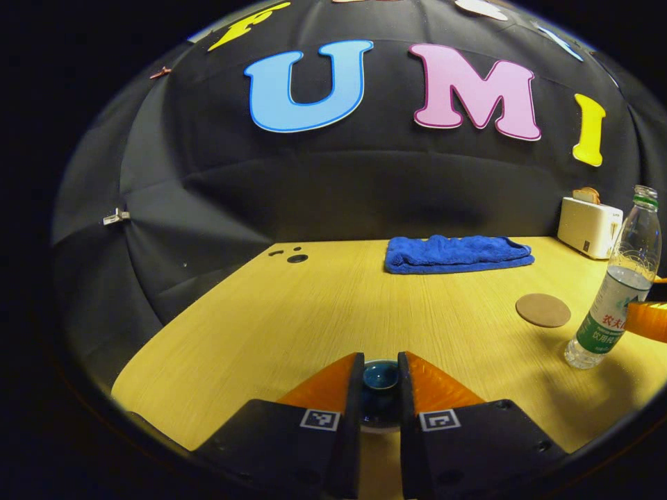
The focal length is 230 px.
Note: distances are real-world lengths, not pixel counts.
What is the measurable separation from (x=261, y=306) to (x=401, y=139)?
48.2cm

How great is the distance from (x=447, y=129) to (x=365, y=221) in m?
0.34

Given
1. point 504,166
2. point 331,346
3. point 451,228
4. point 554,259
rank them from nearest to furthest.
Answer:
point 331,346 < point 554,259 < point 504,166 < point 451,228

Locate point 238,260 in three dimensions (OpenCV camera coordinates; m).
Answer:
(-0.317, 0.035, 0.693)

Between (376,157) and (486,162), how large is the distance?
10.50 inches

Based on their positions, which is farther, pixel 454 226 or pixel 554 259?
pixel 454 226

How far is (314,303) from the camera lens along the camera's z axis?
1.160 ft

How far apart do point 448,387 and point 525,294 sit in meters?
0.31

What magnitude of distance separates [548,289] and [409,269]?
27.4 centimetres

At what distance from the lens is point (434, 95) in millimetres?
344

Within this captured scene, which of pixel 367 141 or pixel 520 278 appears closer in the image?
pixel 520 278

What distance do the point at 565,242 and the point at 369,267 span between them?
60.3 centimetres

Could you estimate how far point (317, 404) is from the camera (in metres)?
0.08

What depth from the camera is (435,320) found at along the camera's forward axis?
0.26 m

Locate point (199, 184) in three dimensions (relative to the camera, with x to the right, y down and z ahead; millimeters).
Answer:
(-433, -231, 585)

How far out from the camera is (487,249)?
1.300 feet

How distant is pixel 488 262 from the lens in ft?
1.21

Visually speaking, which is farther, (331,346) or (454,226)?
(454,226)

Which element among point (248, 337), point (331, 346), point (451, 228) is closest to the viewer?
point (331, 346)

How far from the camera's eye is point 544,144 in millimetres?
311

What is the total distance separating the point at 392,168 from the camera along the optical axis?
1.560 ft

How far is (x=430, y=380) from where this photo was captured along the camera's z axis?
9.1cm

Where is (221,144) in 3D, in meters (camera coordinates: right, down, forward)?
(-0.336, -0.333, 0.512)
